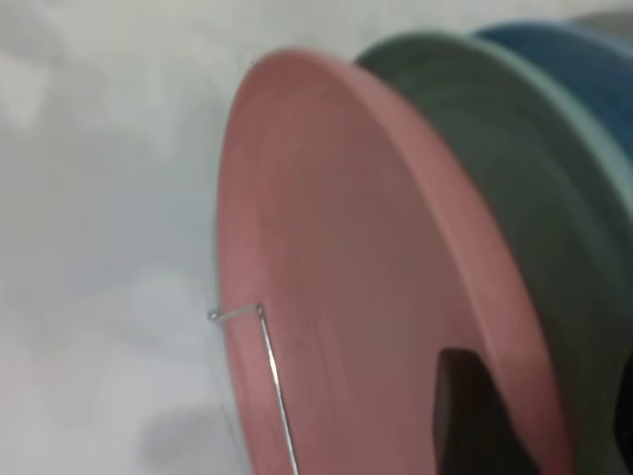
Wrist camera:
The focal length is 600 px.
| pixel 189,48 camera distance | 334 millimeters |
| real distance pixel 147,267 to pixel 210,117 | 89 millimeters |
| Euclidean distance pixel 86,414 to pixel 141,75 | 174 millimeters |
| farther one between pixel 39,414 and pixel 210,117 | pixel 210,117 |
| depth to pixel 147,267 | 295 millimeters |
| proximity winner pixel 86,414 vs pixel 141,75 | pixel 86,414 |
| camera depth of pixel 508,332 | 110 millimeters |
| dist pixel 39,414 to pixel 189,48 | 201 millimeters |
